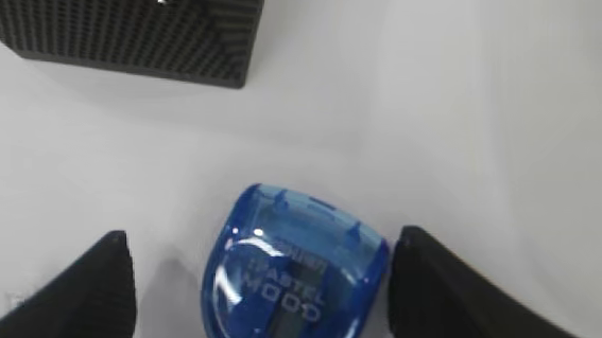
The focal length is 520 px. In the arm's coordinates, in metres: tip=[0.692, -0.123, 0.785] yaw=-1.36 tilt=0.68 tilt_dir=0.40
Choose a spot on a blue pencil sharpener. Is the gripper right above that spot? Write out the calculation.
Blue pencil sharpener: pixel (294, 298)
Spot straight below the gripper: (259, 244)
Offset right in the image ≈ 0.009 m
Offset up in the image ≈ -0.012 m
Image right, in the arm's axes = (cos(yaw), sin(yaw)) = (cos(-1.36), sin(-1.36)) = (0.209, -0.978)
Image up, in the arm's axes = (-sin(yaw), cos(yaw)) = (0.978, 0.209)
Move = offset right × image right + offset up × image up = 0.009 × (0.209, -0.978) + (-0.012) × (0.978, 0.209) = (-0.010, -0.011) m
New position = tip + move = (0.692, -0.123) + (-0.010, -0.011) = (0.682, -0.134) m
Distance to move = √((-0.010)² + (-0.011)²) = 0.015 m
Lined up (within 0.02 m)? 0.015 < 0.02, so yes
